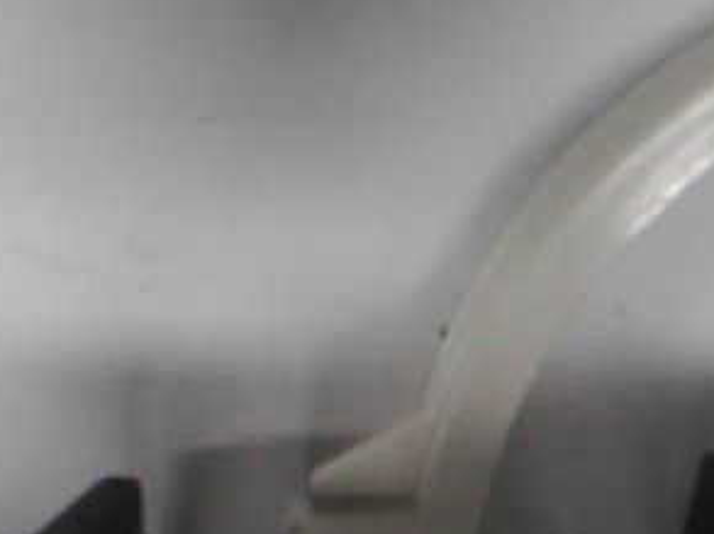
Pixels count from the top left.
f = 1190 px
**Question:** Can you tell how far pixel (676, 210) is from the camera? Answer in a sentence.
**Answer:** In camera coordinates, pixel (676, 210) has a depth of 4.8 in.

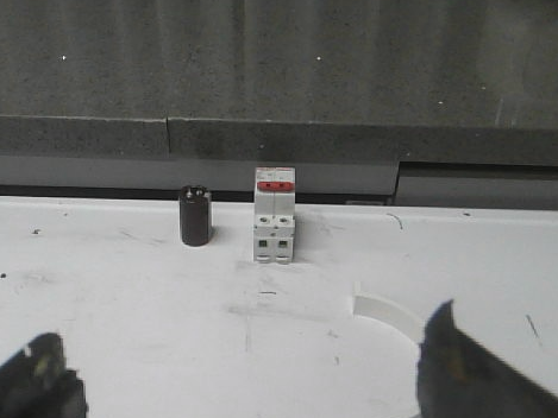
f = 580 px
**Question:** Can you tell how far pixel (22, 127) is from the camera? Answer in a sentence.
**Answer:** In camera coordinates, pixel (22, 127) has a depth of 21.8 in.

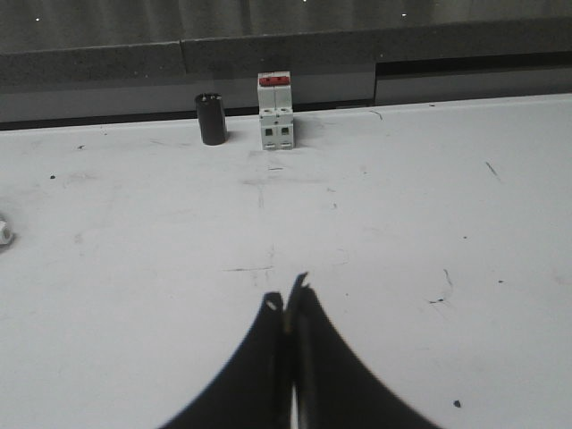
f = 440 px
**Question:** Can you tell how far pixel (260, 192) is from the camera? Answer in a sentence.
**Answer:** In camera coordinates, pixel (260, 192) has a depth of 16.6 in.

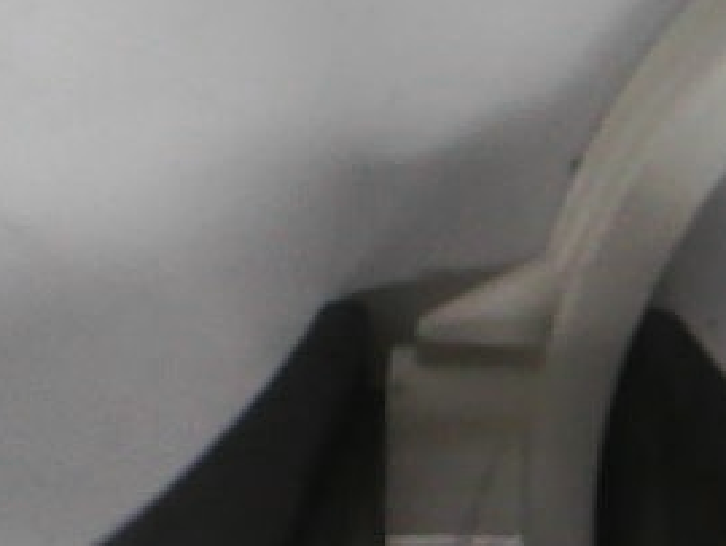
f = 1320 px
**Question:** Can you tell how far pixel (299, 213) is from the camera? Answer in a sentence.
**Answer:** In camera coordinates, pixel (299, 213) has a depth of 4.7 in.

